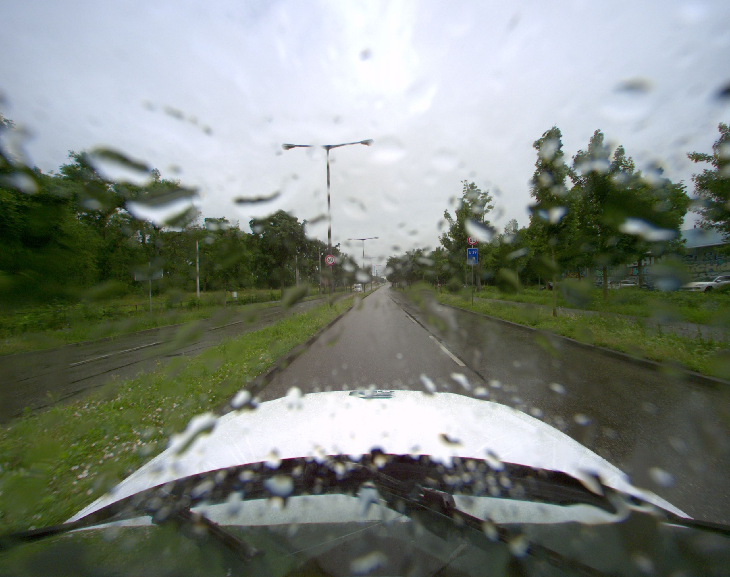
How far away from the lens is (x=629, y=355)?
17.8 ft

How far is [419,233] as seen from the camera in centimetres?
1684

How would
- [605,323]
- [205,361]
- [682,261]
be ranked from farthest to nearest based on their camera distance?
[682,261], [605,323], [205,361]

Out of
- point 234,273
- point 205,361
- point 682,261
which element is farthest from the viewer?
point 682,261

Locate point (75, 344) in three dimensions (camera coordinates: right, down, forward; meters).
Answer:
(-10.15, 1.93, 9.90)

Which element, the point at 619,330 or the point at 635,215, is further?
the point at 635,215

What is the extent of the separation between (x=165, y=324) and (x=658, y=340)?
1836 centimetres

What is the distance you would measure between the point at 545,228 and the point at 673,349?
17.9 feet

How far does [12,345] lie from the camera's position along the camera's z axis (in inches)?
341

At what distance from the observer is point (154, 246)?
41552 mm

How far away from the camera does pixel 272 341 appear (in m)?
6.78

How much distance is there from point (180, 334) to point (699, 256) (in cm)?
5345

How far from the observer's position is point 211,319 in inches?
690

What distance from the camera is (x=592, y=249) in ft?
50.0

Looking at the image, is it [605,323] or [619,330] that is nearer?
[619,330]

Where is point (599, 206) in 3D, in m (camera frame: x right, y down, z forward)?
(11.03, -3.80, 12.97)

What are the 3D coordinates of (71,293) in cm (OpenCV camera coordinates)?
(-2817, 50, 2706)

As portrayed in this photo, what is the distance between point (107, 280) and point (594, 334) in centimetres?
4755

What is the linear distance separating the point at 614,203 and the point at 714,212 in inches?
238

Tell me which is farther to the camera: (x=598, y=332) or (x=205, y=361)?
(x=598, y=332)

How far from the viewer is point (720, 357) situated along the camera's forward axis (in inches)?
170

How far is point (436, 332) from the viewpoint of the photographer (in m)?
8.63

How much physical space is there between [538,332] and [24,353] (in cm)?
1553
